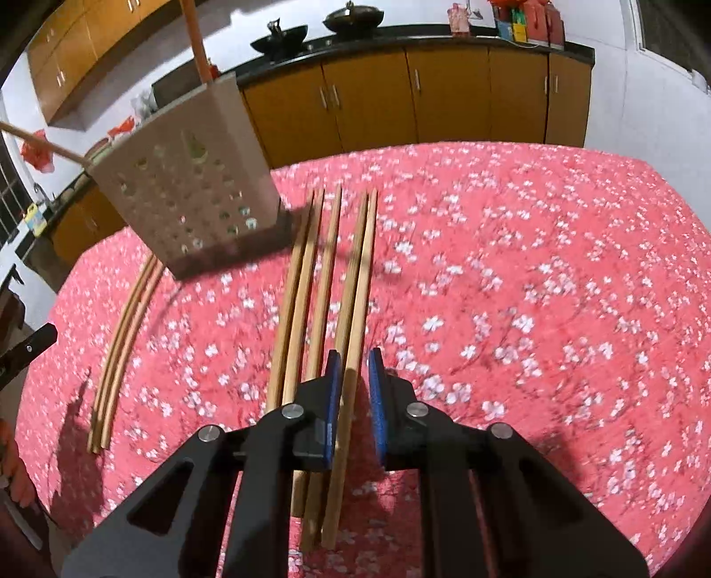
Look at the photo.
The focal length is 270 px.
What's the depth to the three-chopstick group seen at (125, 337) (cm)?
about 20.0 centimetres

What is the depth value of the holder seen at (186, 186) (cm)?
about 16.2 centimetres

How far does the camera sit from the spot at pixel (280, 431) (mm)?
about 69 millimetres

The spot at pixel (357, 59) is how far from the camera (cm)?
about 89.5 centimetres

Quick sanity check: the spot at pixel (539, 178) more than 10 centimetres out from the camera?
yep

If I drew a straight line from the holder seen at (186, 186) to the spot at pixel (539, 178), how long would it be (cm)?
about 32.8 centimetres

